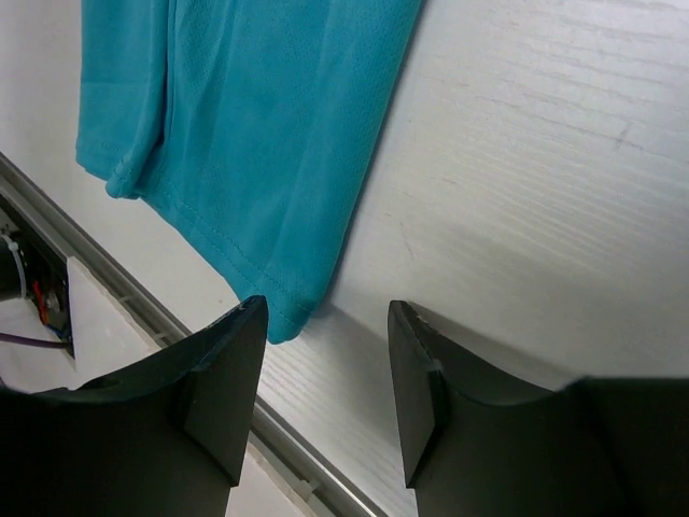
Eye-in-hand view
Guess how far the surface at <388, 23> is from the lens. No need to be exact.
12 cm
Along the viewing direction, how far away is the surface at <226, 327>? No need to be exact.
11 cm
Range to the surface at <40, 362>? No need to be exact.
50 cm
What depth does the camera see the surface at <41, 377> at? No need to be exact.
51 cm
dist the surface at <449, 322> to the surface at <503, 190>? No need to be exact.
5 cm
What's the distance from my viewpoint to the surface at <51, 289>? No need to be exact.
40 cm
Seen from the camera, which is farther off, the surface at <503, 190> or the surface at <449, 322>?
the surface at <449, 322>
